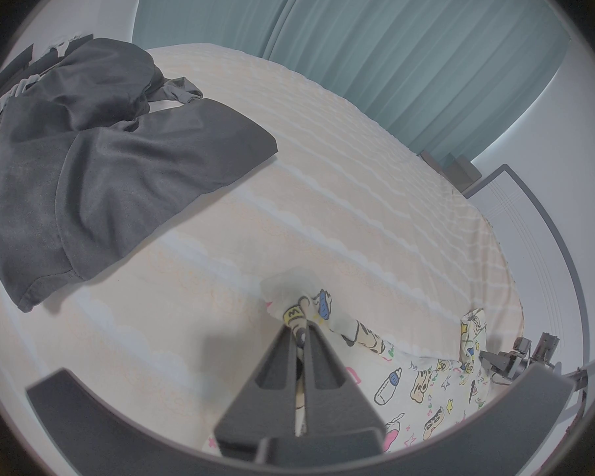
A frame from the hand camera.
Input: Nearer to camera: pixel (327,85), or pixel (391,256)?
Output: pixel (391,256)
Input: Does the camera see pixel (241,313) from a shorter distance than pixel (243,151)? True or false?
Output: true
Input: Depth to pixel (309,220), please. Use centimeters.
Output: 18.1 centimetres
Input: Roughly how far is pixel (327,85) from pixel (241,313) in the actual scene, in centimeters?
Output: 137.2 centimetres
